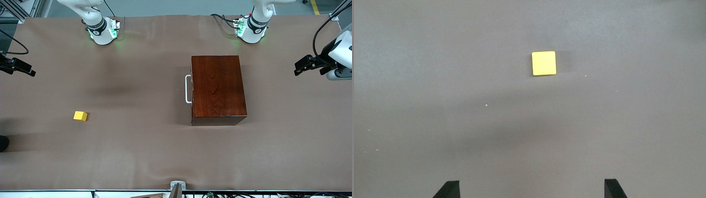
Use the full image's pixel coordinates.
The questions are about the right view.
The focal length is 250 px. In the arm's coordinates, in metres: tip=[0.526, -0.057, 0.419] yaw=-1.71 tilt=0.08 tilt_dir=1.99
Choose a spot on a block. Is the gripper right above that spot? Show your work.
Block: pixel (544, 63)
Spot straight below the gripper: (554, 92)
Error right in the picture ≈ -0.019 m
Error up in the picture ≈ 0.069 m
Picture right, in the arm's axes = (cos(yaw), sin(yaw)) = (cos(-1.71), sin(-1.71)) = (-0.139, -0.990)
Picture up, in the arm's axes = (-sin(yaw), cos(yaw)) = (0.990, -0.139)
Move = error right × picture right + error up × picture up = -0.019 × (-0.139, -0.990) + 0.069 × (0.990, -0.139) = (0.071, 0.009) m
Target = tip + move = (0.526, -0.057) + (0.071, 0.009) = (0.597, -0.048) m
Distance to move = √(0.071² + 0.009²) = 0.072 m
Lined up (within 0.02 m)? 0.072 ≥ 0.02, so no
